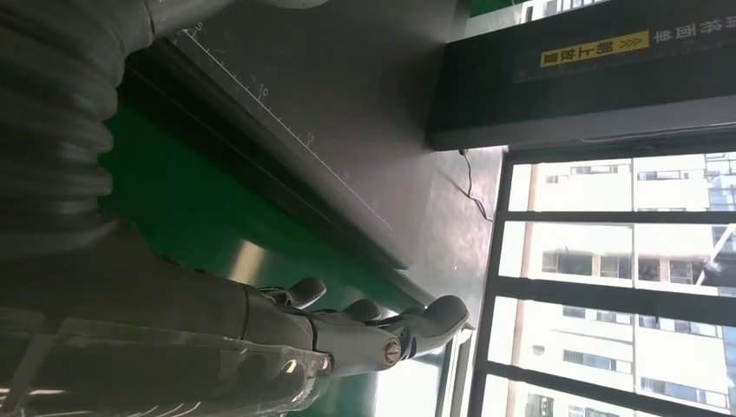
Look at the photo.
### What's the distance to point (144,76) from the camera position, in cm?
17.0 cm

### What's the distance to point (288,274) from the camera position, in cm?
32.4 cm

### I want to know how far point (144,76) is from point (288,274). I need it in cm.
19.6 cm

